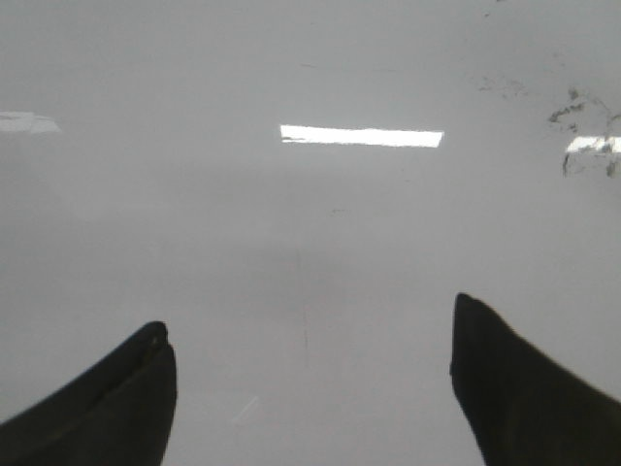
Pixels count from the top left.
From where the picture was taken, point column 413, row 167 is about 13 inches away.
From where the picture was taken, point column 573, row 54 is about 13 inches away.
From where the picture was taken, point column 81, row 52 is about 13 inches away.
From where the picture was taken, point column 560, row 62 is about 13 inches away.
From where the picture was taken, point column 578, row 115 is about 13 inches away.
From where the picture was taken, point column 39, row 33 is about 13 inches away.
